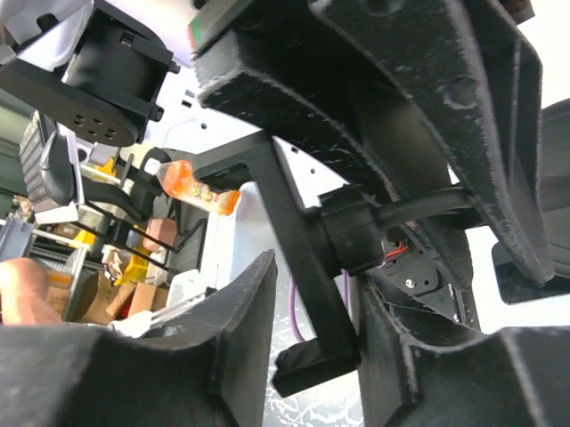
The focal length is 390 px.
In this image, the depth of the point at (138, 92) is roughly 32.2 cm.
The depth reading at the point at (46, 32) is 25.8 cm.
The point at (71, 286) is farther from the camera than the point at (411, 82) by 306.7 cm.
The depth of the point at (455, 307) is 40.9 cm.
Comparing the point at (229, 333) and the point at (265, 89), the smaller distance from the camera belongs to the point at (229, 333).
